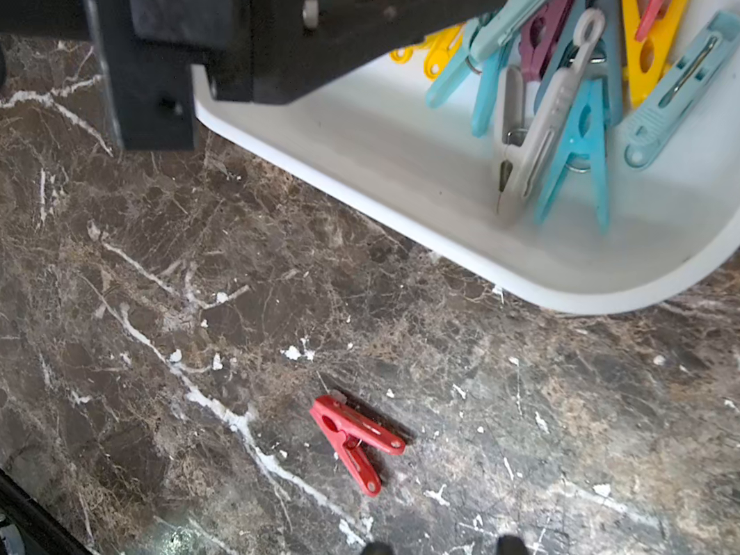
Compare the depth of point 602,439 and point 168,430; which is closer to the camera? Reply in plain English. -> Out of point 602,439 and point 168,430, closest to the camera is point 602,439.
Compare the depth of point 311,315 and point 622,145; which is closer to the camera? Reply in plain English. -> Out of point 311,315 and point 622,145, closest to the camera is point 622,145.
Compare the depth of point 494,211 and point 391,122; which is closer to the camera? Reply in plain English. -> Out of point 494,211 and point 391,122, closest to the camera is point 494,211.
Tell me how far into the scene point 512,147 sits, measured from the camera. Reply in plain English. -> The camera's distance to point 512,147 comes out to 19.1 centimeters.
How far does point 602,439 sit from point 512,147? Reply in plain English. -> Point 512,147 and point 602,439 are 12.2 centimeters apart.
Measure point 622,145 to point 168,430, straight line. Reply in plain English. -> The straight-line distance between point 622,145 and point 168,430 is 32.6 centimeters.
